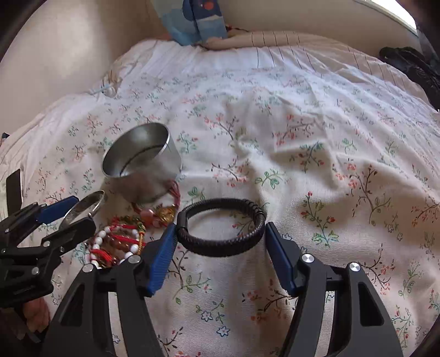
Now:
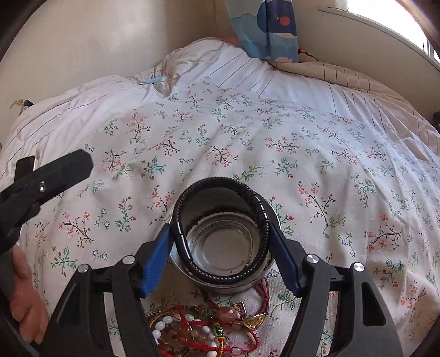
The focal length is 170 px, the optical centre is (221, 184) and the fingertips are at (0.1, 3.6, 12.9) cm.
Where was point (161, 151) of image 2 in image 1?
[109, 132]
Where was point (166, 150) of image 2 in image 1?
[112, 130]
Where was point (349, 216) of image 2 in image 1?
[252, 126]
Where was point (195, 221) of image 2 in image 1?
[129, 162]
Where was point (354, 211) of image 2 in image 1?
[256, 121]
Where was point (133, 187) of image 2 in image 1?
[92, 161]
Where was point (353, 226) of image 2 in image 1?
[257, 132]
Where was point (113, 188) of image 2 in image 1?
[79, 167]
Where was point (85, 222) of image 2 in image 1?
[61, 193]
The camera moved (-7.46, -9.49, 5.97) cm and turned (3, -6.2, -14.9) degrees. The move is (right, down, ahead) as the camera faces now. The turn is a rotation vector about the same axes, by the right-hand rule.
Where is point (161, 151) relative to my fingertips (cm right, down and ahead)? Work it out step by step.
Same point in image 1: (109, 132)
Lens distortion: too large to triangulate
Depth by eye ≈ 26.3 cm
Right of the camera ≈ -9.8 cm
Down from the camera ≈ -5.3 cm
From the fingertips = (right, down, depth) - fingertips = (-9.8, -5.3, 26.3) - (0.1, 3.6, 12.9) = (-9.9, -8.9, 13.4) cm
Would closing now pinch that exact spot? no
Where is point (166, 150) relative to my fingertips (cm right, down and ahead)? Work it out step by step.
Same point in image 1: (112, 130)
Lens distortion: too large to triangulate
Depth by eye ≈ 26.8 cm
Right of the camera ≈ -9.0 cm
Down from the camera ≈ -5.7 cm
From the fingertips = (right, down, depth) - fingertips = (-9.0, -5.7, 26.8) - (0.1, 3.6, 12.9) = (-9.1, -9.3, 13.9) cm
Would closing now pinch that exact spot? no
